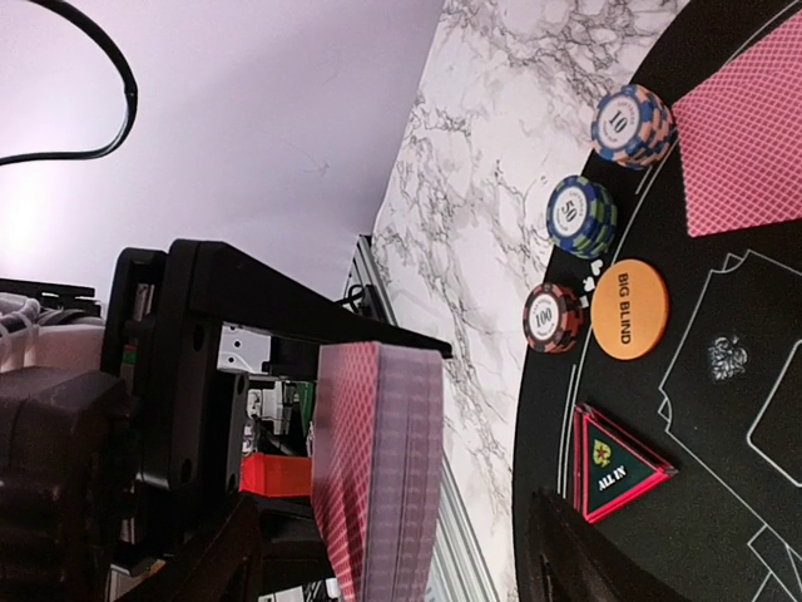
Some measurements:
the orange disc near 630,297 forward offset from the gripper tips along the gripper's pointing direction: 4.2 in.
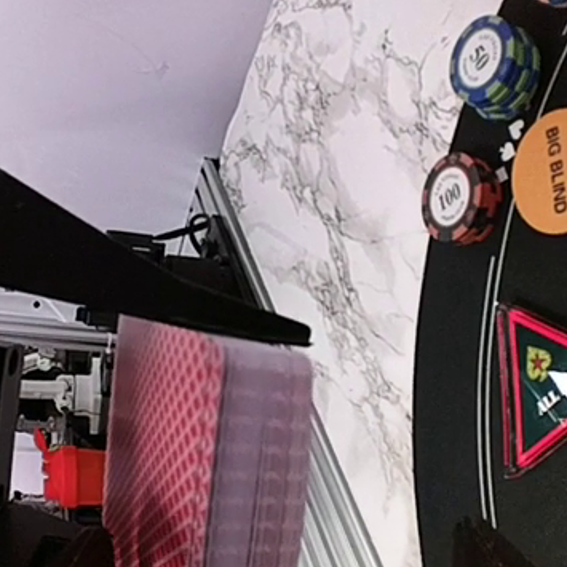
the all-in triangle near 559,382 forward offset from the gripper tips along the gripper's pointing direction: 3.2 in.
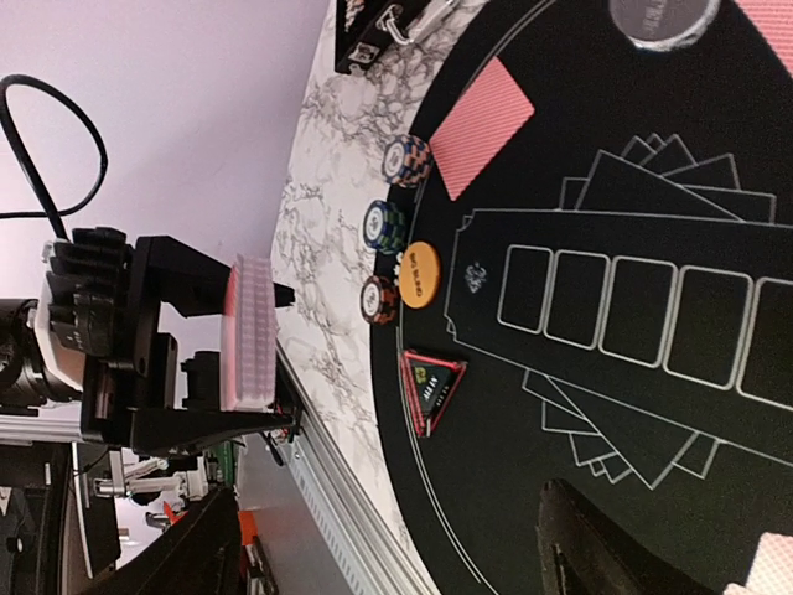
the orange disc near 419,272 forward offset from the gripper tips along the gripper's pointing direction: 8.9 in.
